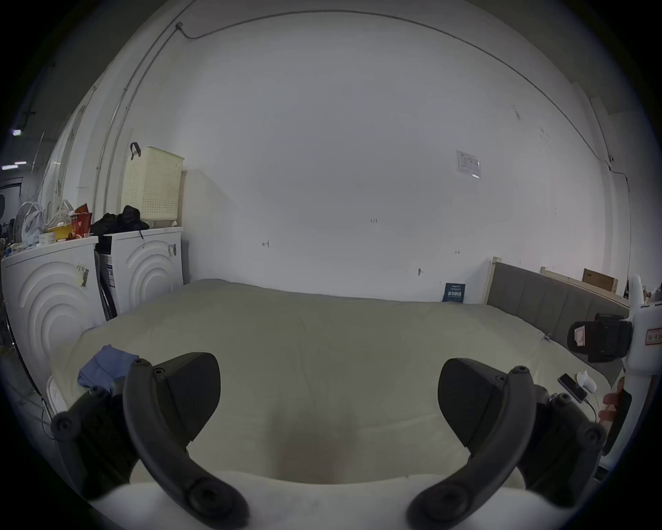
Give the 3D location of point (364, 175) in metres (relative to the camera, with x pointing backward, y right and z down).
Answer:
(-1.079, 0.196, -0.542)

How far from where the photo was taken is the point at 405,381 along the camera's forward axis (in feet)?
1.488

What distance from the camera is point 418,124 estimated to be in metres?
0.998

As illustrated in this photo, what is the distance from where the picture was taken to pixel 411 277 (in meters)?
1.179

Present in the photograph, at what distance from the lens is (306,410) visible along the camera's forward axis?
1.152 feet

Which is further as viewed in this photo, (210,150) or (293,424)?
(210,150)

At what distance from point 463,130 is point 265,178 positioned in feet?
4.752

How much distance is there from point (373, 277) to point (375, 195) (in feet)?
1.636

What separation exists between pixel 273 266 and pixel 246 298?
30.7 centimetres

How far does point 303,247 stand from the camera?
116.2 cm

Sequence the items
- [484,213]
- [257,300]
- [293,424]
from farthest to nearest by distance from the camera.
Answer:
1. [484,213]
2. [257,300]
3. [293,424]

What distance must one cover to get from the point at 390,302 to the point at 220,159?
1444mm

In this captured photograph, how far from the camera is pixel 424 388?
0.423 m

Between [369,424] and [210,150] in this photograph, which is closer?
[369,424]

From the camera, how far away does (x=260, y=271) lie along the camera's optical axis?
119.3cm

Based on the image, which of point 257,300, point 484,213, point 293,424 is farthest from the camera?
point 484,213

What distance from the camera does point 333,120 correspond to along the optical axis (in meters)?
1.015

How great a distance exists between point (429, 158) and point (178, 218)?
1797 mm

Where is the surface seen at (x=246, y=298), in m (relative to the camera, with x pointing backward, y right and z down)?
(-0.937, -0.437, 0.168)

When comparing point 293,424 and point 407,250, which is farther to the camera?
point 407,250

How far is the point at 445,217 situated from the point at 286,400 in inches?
50.40

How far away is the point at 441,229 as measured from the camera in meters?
1.123

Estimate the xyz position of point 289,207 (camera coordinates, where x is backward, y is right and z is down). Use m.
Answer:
(-1.124, -0.249, -0.348)
